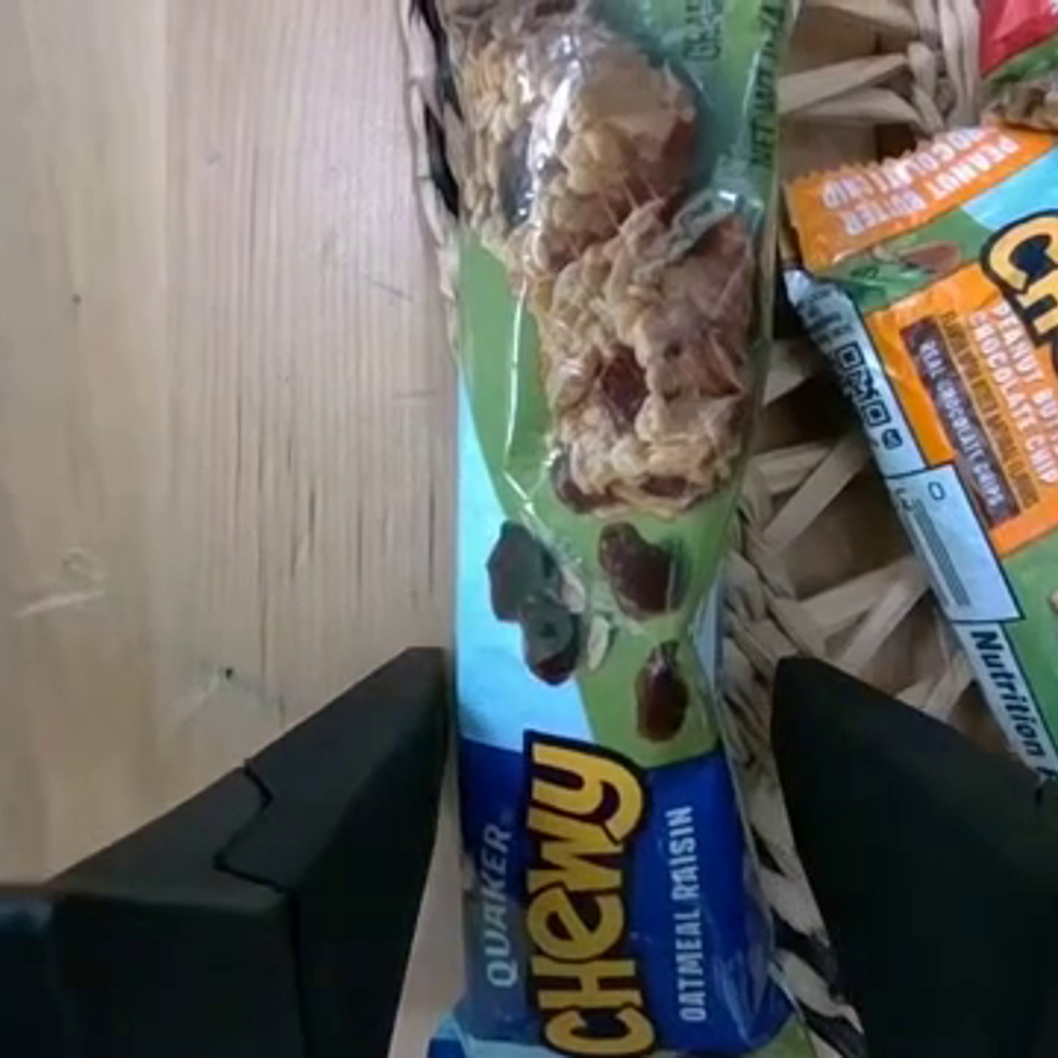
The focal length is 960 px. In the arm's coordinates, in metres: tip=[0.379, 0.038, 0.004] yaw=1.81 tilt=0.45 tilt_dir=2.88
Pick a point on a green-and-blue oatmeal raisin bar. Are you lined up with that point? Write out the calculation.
Green-and-blue oatmeal raisin bar: at (595, 442)
Going straight down, the gripper lands at: (630, 704)
Error right in the picture ≈ -0.010 m
Error up in the picture ≈ 0.027 m
Picture right, in the arm's axes = (cos(yaw), sin(yaw)) = (cos(1.81), sin(1.81)) = (-0.237, 0.972)
Picture up, in the arm's axes = (-sin(yaw), cos(yaw)) = (-0.972, -0.237)
Move = error right · picture right + error up · picture up = -0.010 · (-0.237, 0.972) + 0.027 · (-0.972, -0.237) = (-0.024, -0.016) m
Target = tip + move = (0.379, 0.038) + (-0.024, -0.016) = (0.355, 0.022) m
Length of the move = √((-0.024)² + (-0.016)²) = 0.029 m
Lined up (within 0.02 m)? 0.029 ≥ 0.02, so no
